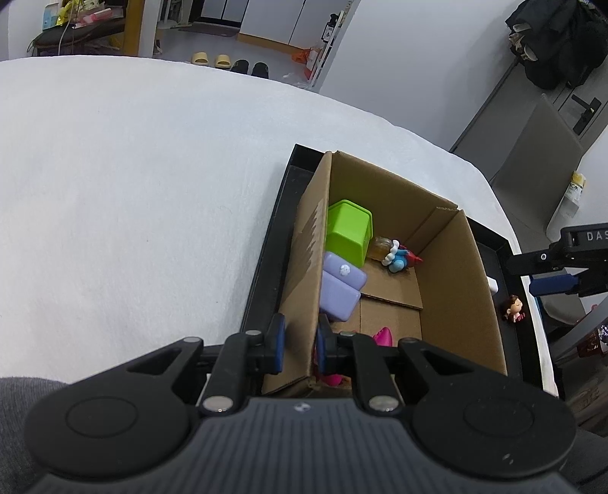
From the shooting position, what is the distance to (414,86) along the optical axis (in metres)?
1.293

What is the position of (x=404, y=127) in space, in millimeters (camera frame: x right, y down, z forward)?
(624, -759, 1517)

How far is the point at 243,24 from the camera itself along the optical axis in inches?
76.44

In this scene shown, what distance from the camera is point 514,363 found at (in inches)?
12.03

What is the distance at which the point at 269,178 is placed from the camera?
0.343m

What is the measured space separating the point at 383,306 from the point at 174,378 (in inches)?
9.39

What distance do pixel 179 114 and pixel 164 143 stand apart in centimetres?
8.5

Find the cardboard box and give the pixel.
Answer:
(304, 266)

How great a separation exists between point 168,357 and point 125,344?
5.58 inches

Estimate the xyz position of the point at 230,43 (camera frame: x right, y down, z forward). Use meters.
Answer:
(-0.632, -1.854, 1.953)

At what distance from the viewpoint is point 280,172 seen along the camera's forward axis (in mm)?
358

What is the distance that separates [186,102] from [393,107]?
138.2 centimetres

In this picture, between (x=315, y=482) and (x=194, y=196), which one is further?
(x=194, y=196)

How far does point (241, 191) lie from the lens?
313 mm

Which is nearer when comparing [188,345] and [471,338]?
[188,345]

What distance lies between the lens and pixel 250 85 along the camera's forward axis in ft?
1.652

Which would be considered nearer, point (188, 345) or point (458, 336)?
point (188, 345)

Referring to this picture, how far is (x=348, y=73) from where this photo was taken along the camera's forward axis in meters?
1.295
